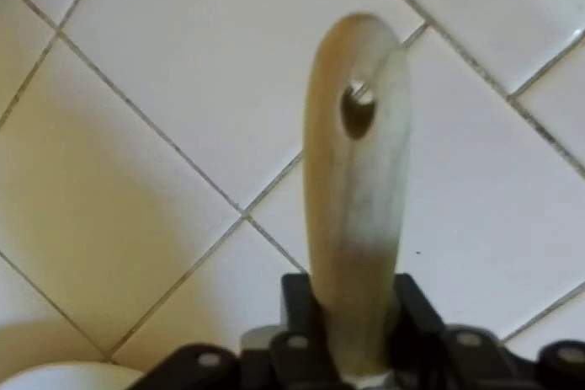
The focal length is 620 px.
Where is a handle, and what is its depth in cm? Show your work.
Pixel: (356, 134)
Endpoints: (305, 198), (403, 202)
Span in the image = √((403 − 305)² + (202 − 198)²) = 98 px
Actual span ≈ 2.4 cm
Distance = focal length × actual span / span in the image = 620 × 2.4 / 98 = 15.2 cm
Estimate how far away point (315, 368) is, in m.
0.117
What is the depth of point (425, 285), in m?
0.253
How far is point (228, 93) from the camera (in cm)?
25.4
